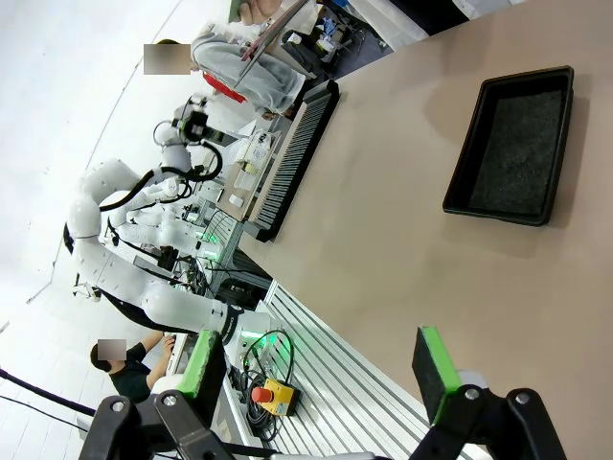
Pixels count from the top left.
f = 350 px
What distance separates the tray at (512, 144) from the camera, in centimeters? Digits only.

33.0

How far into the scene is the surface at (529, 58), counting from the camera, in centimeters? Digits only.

34.7

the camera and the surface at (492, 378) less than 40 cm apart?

yes

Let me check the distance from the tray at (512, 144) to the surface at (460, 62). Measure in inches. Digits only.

9.3

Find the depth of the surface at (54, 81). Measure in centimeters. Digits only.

365.4

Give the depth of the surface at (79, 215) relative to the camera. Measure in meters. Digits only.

0.769

